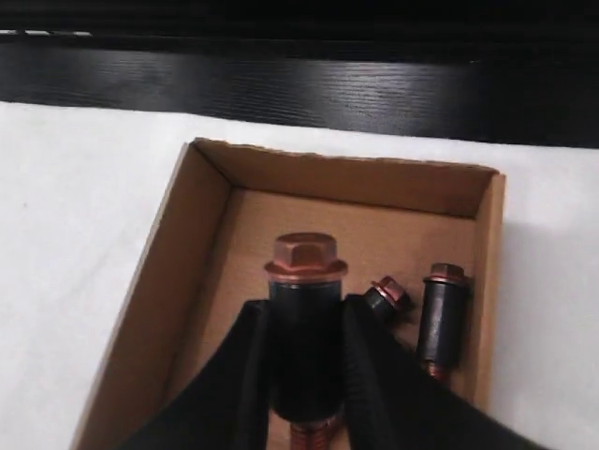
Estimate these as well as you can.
- Can you estimate how far the sleeved bolt at (304, 271) is from point (400, 391)?
[A] 24 millimeters [B] 37 millimeters
- [B] 37 millimeters
- From point (214, 317), how far is point (281, 434)?
[A] 126 millimeters [B] 68 millimeters
- [B] 68 millimeters
- i need the depth for the sleeved bolt at (304, 271)
[A] 69 millimeters [B] 106 millimeters
- [B] 106 millimeters
- Is the separation between point (426, 136) and the camera under 110 millimeters?
[A] Yes [B] No
- [B] No
